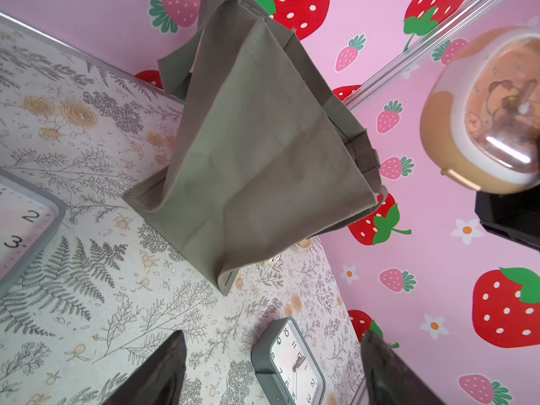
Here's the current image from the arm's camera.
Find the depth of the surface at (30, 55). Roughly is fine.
about 33 centimetres
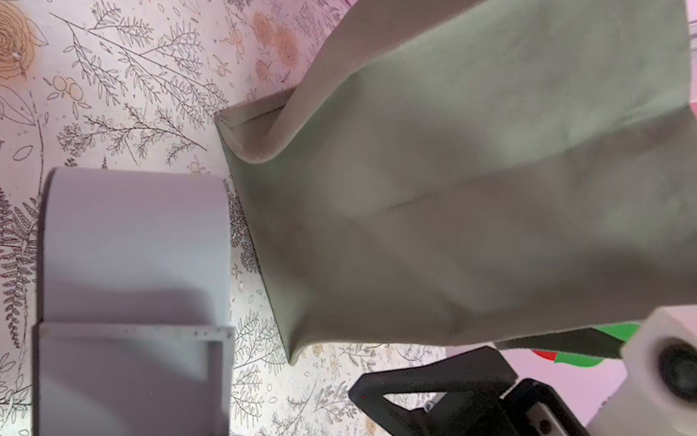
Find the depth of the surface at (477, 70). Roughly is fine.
about 29 centimetres
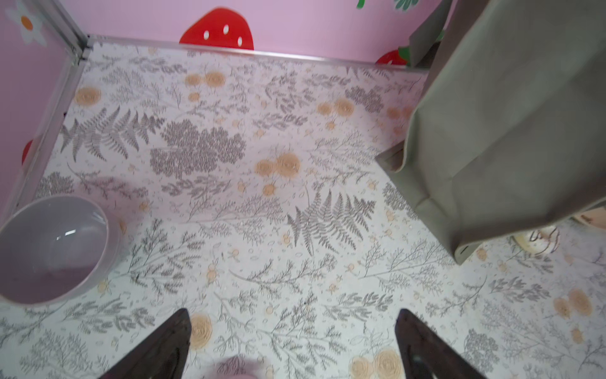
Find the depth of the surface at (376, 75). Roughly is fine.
about 47 centimetres
